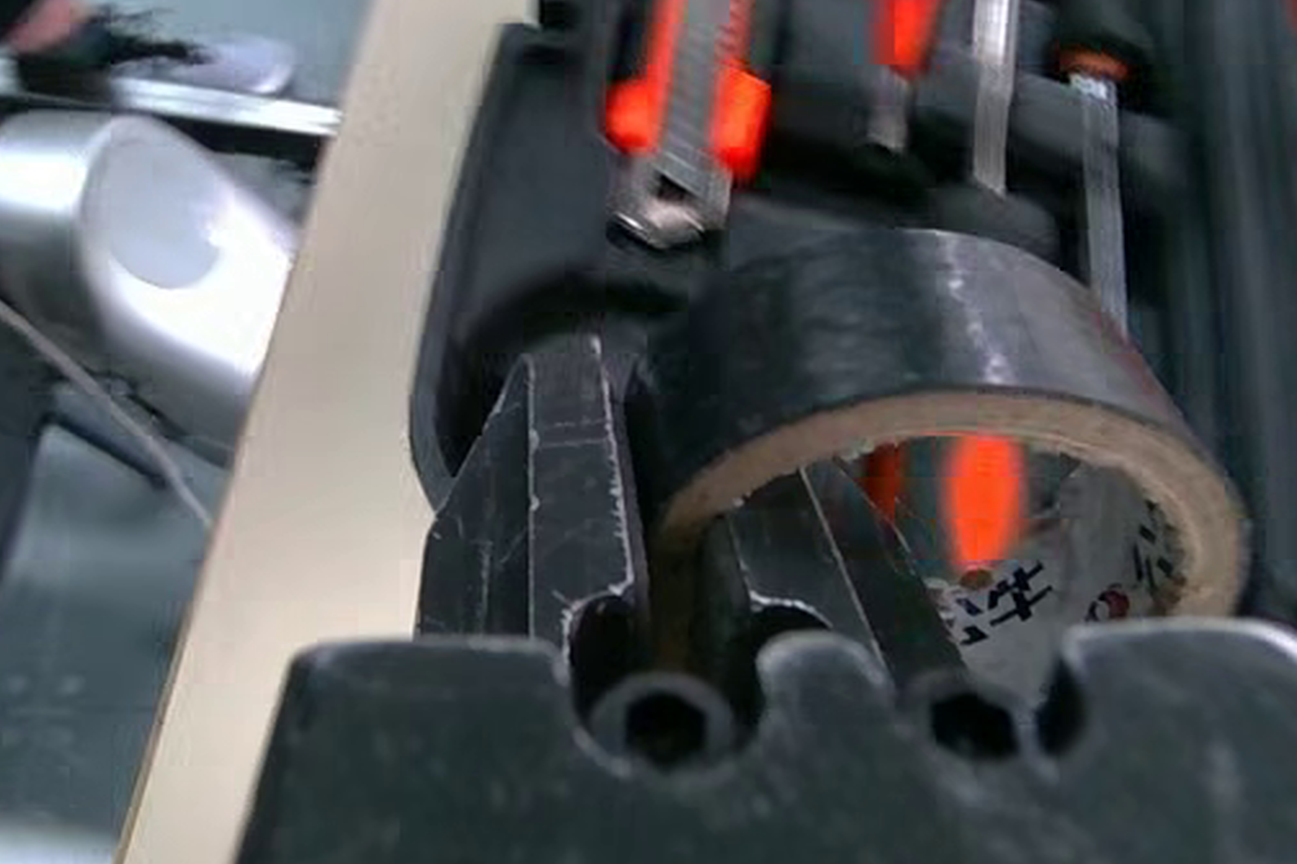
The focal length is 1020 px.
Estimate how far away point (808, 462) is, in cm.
6.9
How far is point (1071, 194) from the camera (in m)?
0.20
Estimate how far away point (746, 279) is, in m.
0.08
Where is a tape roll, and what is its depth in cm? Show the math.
Pixel: (877, 339)
Edges: (633, 381), (1190, 435)
Size in the image = sqrt((1190 - 633)^2 + (435 - 381)^2) = 560 px
Actual size: about 4.0 cm
Distance from the camera = focal length * actual size / size in the image = 1020 * 4.0 / 560 = 7.3 cm
